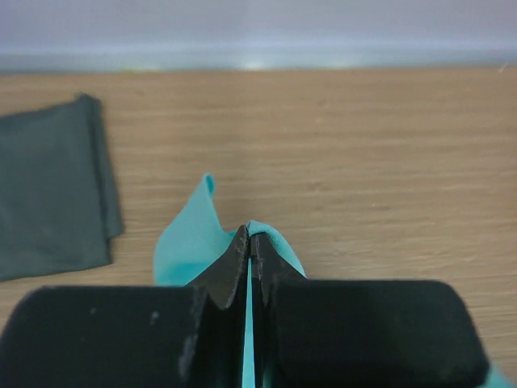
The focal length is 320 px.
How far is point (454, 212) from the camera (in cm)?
40.9
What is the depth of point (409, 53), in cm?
44.9
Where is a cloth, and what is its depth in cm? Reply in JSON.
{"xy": [60, 209], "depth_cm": 36.3}
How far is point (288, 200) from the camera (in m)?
0.401
